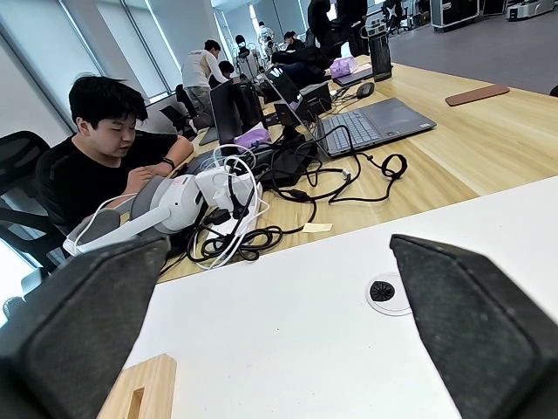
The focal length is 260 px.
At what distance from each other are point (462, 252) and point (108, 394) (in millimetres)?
96

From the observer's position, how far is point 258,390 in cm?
26.2

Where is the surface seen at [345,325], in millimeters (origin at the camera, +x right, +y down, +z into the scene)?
(72, 106, 285)

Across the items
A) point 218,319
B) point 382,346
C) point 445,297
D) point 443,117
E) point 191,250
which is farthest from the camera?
point 443,117

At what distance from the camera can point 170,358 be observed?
314 mm

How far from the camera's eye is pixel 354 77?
1.31 metres

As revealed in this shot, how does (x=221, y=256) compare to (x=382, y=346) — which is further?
(x=221, y=256)

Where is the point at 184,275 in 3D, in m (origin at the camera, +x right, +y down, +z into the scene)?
(-0.169, 0.088, 0.476)

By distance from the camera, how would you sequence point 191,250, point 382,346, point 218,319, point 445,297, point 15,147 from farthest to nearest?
point 15,147, point 191,250, point 218,319, point 382,346, point 445,297

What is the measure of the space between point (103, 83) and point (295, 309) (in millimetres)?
930

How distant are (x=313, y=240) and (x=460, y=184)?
0.25m

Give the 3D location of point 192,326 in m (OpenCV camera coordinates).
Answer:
(-0.117, 0.136, 0.359)

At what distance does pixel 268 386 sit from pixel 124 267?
24.1 centimetres

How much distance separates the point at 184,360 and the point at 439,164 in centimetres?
51.6

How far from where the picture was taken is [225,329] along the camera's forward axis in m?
0.34

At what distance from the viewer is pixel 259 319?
33.1 cm

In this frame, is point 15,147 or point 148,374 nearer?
point 148,374

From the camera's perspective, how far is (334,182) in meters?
0.56

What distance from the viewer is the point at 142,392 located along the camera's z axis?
0.890ft

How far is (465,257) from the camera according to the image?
2.60 inches

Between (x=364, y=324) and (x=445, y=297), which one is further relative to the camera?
(x=364, y=324)

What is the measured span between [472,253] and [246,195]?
0.47 m

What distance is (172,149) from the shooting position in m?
1.21
